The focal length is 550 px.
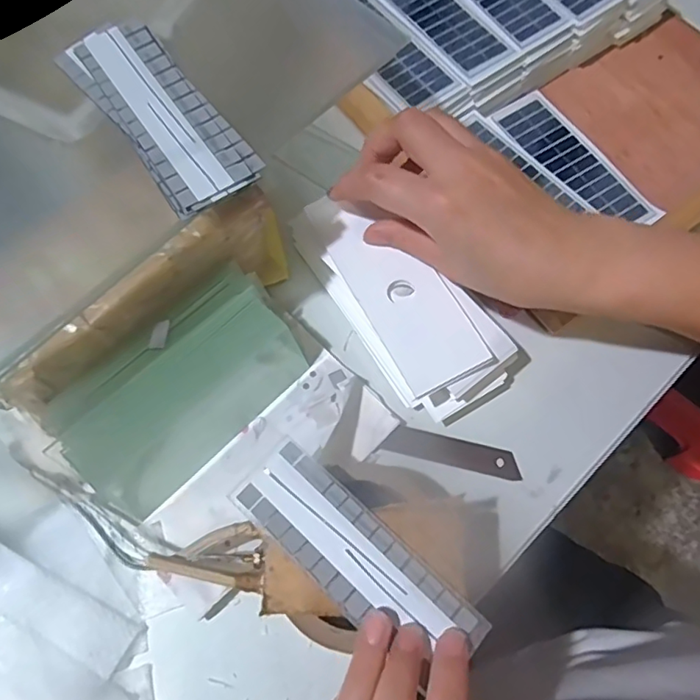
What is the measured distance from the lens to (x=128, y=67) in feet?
0.953

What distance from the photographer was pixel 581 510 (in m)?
1.072

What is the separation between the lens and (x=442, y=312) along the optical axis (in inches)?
13.01

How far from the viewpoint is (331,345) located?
1.202 feet

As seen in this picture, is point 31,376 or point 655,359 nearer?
point 31,376

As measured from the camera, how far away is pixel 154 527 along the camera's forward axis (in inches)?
12.37

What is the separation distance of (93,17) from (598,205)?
0.356m

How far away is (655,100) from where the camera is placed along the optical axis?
44.2 cm

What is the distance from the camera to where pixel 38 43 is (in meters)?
0.321

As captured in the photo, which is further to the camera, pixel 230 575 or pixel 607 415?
pixel 607 415

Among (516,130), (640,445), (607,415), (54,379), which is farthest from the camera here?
(640,445)

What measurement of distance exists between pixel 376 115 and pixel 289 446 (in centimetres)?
26.7

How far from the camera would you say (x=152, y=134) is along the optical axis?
0.277 m

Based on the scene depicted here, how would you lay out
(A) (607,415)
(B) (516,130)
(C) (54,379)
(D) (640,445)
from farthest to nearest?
(D) (640,445), (B) (516,130), (A) (607,415), (C) (54,379)

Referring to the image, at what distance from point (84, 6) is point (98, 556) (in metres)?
0.327

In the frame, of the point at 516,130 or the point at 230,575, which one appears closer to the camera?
the point at 230,575

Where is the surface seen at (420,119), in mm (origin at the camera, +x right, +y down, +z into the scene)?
(38, -126, 297)

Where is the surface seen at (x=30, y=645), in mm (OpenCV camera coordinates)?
(-162, 150, 277)

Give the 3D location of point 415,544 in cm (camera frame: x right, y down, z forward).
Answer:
(3.3, 9.7, 27.1)

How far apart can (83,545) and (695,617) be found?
3.615ft

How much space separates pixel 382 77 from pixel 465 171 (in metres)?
0.169

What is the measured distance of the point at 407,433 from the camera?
13.54 inches

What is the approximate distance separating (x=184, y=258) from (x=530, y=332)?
228 millimetres
